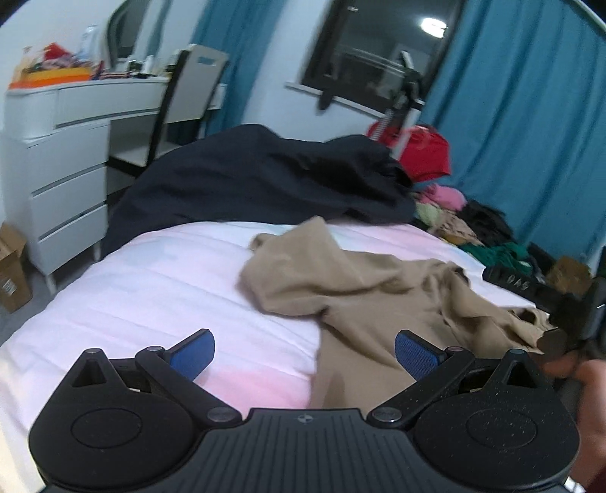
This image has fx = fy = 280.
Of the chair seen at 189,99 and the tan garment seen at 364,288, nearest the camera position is the tan garment.
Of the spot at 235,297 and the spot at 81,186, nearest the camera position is the spot at 235,297.
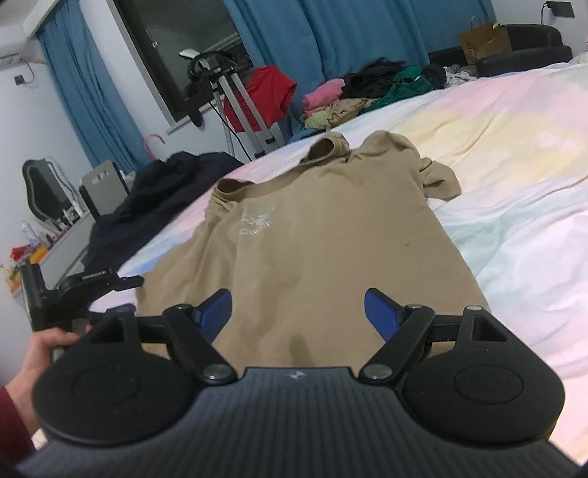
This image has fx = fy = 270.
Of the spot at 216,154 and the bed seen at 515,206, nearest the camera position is the bed seen at 515,206.
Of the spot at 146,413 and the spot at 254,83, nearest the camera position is the spot at 146,413.
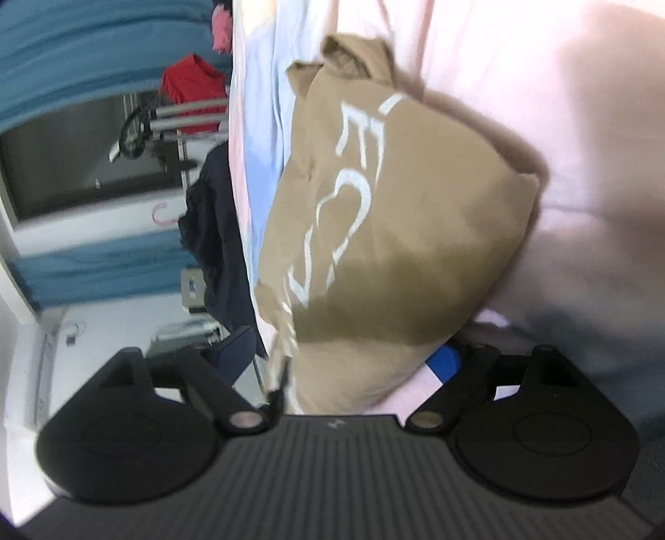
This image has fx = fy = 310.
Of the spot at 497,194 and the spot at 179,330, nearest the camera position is the spot at 497,194.
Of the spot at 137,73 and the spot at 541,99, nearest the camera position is the spot at 541,99.
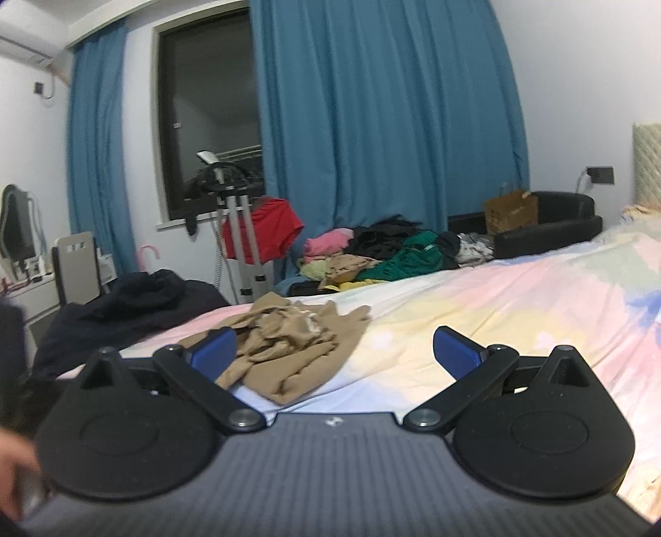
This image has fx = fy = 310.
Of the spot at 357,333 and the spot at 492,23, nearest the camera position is the spot at 357,333.
